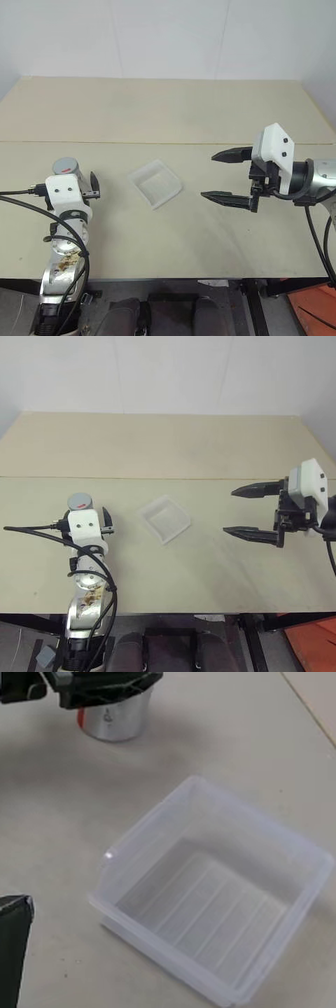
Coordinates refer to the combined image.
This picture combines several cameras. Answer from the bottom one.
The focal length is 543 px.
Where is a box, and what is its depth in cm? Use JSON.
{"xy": [211, 889], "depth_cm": 32.2}
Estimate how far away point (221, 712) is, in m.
0.44
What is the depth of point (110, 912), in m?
0.28
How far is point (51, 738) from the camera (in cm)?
37.8
